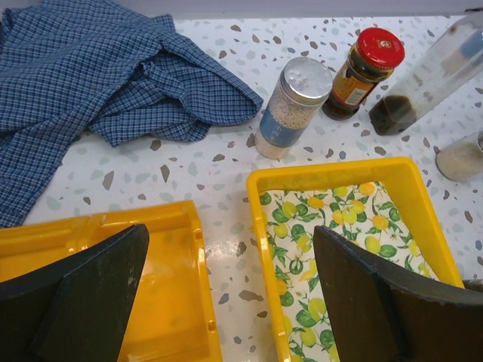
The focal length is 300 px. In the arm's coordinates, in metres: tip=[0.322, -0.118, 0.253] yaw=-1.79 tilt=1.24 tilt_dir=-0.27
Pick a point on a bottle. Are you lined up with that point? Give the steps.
Bottle: at (376, 53)
Where the gripper would land if lowered vertically: (207, 276)
Error right in the image: about 0.195 m
Error up in the image: about 0.262 m
Image right, in the arm's axes = (cos(yaw), sin(yaw)) = (cos(-1.79), sin(-1.79)) = (-0.217, -0.976)
Image up, in the arm's axes = (-sin(yaw), cos(yaw)) = (0.976, -0.217)
Move = error right * image right + error up * image up = 0.195 * (-0.217, -0.976) + 0.262 * (0.976, -0.217) = (0.213, -0.247) m
Target = tip + move = (0.322, -0.118) + (0.213, -0.247) = (0.535, -0.365) m
Length of the move = sqrt(0.213^2 + (-0.247)^2) = 0.326 m
Lined up (within 0.02 m)? 0.326 >= 0.02, so no
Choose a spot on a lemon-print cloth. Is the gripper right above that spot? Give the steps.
Lemon-print cloth: at (359, 211)
Where the gripper would land if lowered vertically: (207, 276)
Error right in the image: about 0.207 m
Error up in the image: about 0.087 m
Image right, in the arm's axes = (cos(yaw), sin(yaw)) = (cos(-1.79), sin(-1.79)) = (-0.217, -0.976)
Image up, in the arm's axes = (-sin(yaw), cos(yaw)) = (0.976, -0.217)
Move = error right * image right + error up * image up = 0.207 * (-0.217, -0.976) + 0.087 * (0.976, -0.217) = (0.040, -0.221) m
Target = tip + move = (0.322, -0.118) + (0.040, -0.221) = (0.362, -0.339) m
Length of the move = sqrt(0.040^2 + (-0.221)^2) = 0.225 m
Lined up (within 0.02 m)? 0.225 >= 0.02, so no
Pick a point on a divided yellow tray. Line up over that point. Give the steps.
Divided yellow tray: at (171, 326)
Where the gripper would land if lowered vertically: (207, 276)
Error right in the image: about -0.039 m
Error up in the image: about -0.057 m
Image right, in the arm's axes = (cos(yaw), sin(yaw)) = (cos(-1.79), sin(-1.79)) = (-0.217, -0.976)
Image up, in the arm's axes = (-sin(yaw), cos(yaw)) = (0.976, -0.217)
Move = error right * image right + error up * image up = -0.039 * (-0.217, -0.976) + (-0.057) * (0.976, -0.217) = (-0.047, 0.050) m
Target = tip + move = (0.322, -0.118) + (-0.047, 0.050) = (0.275, -0.068) m
Length of the move = sqrt((-0.047)^2 + 0.050^2) = 0.069 m
Lined up before moving (within 0.02 m)? 0.069 >= 0.02, so no
